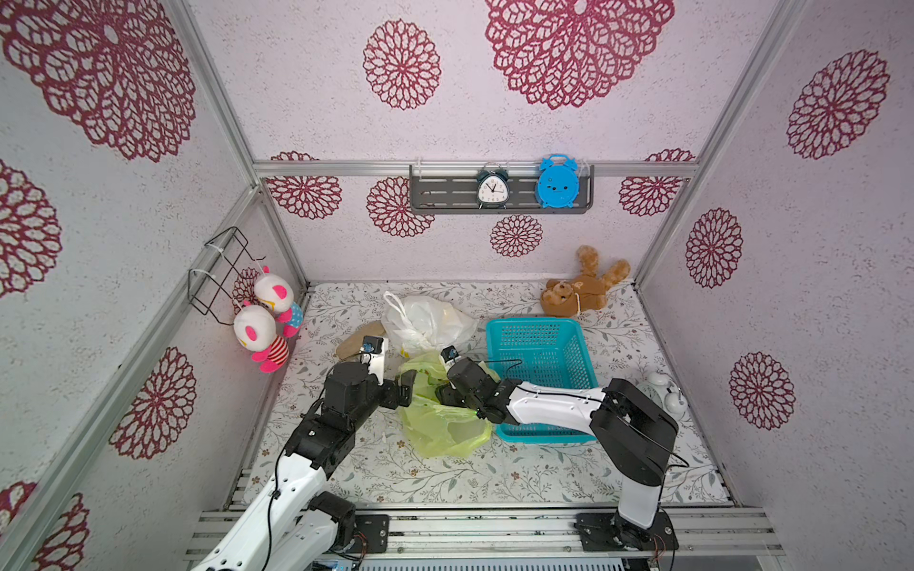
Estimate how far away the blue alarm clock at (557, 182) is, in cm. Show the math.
Edges: (535, 182), (579, 182)
Actual size ≈ 11.2 cm
Apparent size = 579 − 535 = 44 px
Focal length ≈ 350 px
Distance from the camera = focal length × actual size ÷ apparent size = 350 × 11.2 ÷ 44 = 89.1 cm
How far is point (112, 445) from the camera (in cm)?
58.3
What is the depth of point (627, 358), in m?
1.045
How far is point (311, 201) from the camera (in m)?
1.039
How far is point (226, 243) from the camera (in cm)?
82.0
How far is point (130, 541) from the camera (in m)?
0.616
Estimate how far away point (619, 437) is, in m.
0.472
